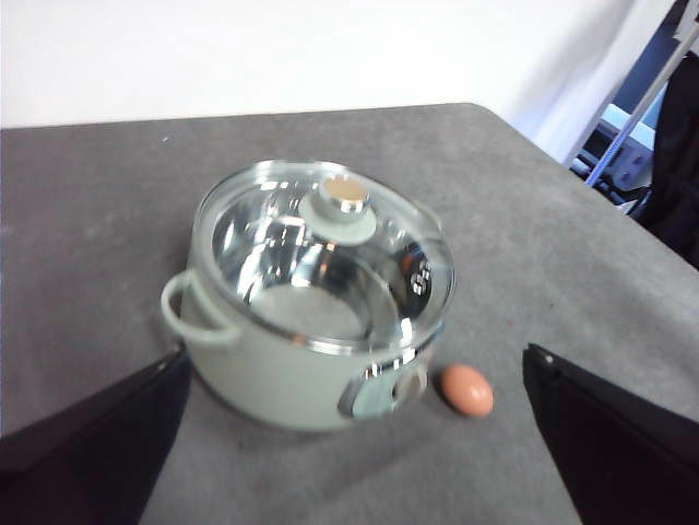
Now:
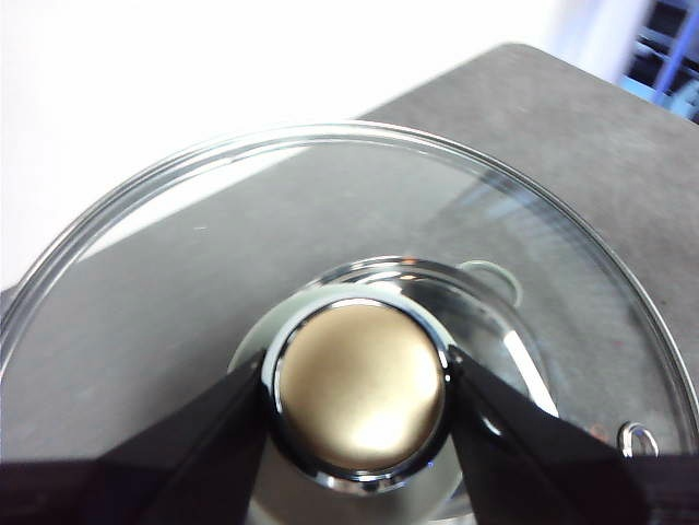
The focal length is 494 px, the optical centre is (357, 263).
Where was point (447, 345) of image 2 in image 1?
moved
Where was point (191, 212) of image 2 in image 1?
[161, 124]
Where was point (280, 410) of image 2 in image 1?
moved
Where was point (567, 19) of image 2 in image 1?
[524, 106]
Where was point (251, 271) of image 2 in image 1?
[204, 182]
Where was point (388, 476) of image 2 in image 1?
moved
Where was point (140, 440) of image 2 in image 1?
on the gripper
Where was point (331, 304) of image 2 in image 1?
moved
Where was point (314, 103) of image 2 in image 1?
[301, 77]
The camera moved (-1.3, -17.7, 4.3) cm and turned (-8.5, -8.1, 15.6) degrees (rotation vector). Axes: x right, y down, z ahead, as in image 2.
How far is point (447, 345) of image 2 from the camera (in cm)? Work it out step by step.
In image 1: it moved, so can't triangulate
Depth ≈ 11.7 cm
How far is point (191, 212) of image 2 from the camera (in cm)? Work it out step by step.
In image 1: (161, 124)
Lens distortion: small
Without the rotation = (161, 124) rotated by (8.5, 8.1, -15.6) degrees = (191, 101)
Shift in y = 101 − 212 = -111 px
Pixels from centre = 101 − 263 = -162 px
Depth = (focal length × move down − pixels from centre × move ahead) ÷ shift = (494 × (-17.7) − (-162) × 4.3) ÷ (-111) = (-8743.8 − (-696.6)) ÷ (-111) = -8047.2 ÷ (-111) = 72.5 cm
